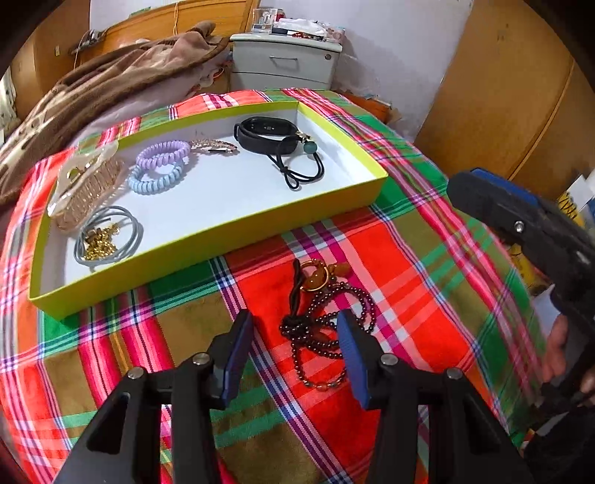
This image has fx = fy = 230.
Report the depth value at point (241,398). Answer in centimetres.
Estimated at 10.1 centimetres.
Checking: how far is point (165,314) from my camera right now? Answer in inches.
About 4.5 inches.
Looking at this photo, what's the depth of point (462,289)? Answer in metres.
Roughly 0.159 metres.
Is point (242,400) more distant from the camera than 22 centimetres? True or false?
false
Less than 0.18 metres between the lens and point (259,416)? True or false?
true
